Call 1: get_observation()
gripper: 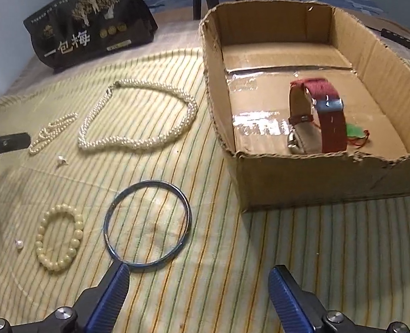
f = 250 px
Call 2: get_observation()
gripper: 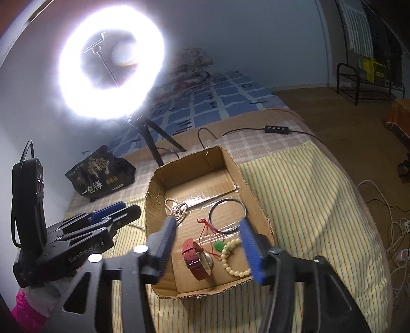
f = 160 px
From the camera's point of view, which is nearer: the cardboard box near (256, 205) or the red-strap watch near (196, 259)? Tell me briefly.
The red-strap watch.
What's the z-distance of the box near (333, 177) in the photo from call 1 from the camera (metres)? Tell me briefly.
Roughly 0.117 m.
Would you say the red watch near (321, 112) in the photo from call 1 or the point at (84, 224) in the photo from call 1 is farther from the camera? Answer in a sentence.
The point at (84, 224) in the photo from call 1 is further away.
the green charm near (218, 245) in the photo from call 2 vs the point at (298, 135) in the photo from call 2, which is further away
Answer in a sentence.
The point at (298, 135) in the photo from call 2 sits farther back.
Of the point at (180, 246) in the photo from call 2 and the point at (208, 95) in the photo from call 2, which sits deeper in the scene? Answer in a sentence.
My answer is the point at (208, 95) in the photo from call 2.
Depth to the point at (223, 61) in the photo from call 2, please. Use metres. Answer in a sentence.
It's about 1.232 m away.
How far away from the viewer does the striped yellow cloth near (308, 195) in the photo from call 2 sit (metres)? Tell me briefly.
Approximately 0.245 m.
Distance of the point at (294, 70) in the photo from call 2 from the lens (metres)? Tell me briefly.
About 1.222 m.
